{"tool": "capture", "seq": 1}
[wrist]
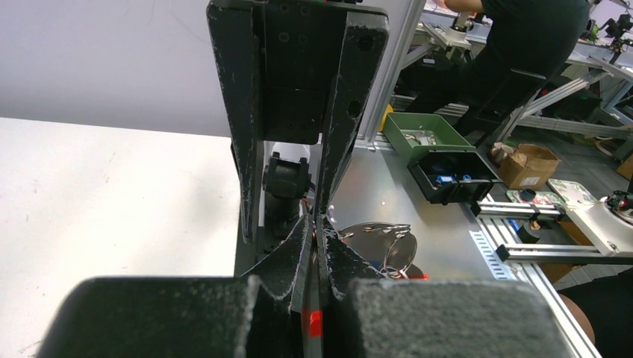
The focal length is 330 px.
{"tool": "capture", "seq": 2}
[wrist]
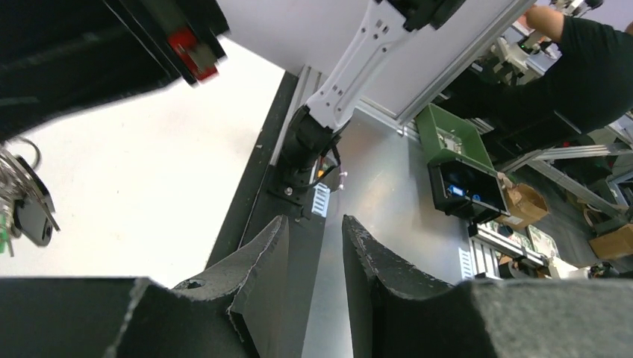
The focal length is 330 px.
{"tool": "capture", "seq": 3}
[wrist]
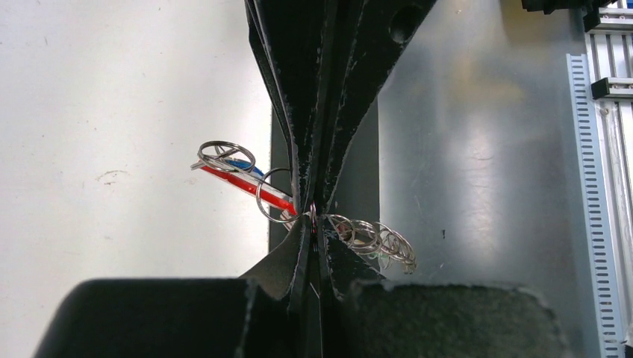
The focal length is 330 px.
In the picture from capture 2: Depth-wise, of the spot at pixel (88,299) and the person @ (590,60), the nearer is the spot at pixel (88,299).
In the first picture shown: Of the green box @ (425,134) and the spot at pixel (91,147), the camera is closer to the spot at pixel (91,147).
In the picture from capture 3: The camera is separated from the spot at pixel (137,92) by 48.4 cm.
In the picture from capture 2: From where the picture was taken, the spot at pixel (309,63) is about 79.7 cm away.
